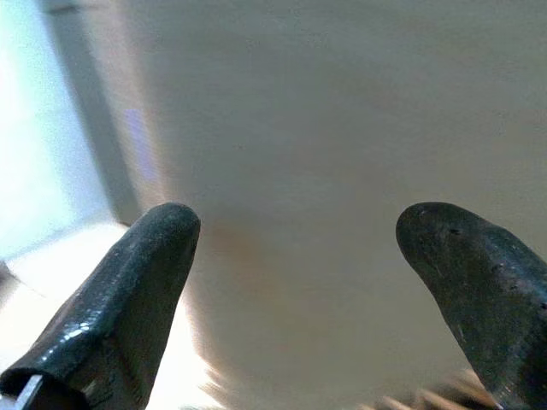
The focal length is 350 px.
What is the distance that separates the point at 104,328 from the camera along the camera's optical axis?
55mm

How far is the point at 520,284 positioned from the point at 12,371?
8.7cm

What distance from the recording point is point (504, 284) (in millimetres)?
66

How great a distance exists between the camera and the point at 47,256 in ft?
2.868

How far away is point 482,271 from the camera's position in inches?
2.74

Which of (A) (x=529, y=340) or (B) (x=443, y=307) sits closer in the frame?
(A) (x=529, y=340)

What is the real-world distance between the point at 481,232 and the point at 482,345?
0.075 ft

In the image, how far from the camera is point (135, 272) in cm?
6.4

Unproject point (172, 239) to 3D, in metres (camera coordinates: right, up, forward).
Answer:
(-0.025, -0.009, 0.082)

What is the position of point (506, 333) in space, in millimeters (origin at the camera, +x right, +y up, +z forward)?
(43, -24, 64)

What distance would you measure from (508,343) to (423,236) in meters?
0.029

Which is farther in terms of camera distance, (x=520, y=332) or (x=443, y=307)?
(x=443, y=307)

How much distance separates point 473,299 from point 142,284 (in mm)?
68

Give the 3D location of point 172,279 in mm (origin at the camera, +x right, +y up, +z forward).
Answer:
(-25, -18, 82)

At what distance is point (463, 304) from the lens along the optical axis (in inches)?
2.98

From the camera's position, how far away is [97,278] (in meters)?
0.061

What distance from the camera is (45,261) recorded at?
860 millimetres

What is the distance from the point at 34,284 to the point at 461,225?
3.265 ft

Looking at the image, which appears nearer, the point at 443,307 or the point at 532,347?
the point at 532,347

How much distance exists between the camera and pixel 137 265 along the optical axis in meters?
0.065

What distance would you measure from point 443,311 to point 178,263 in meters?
0.069
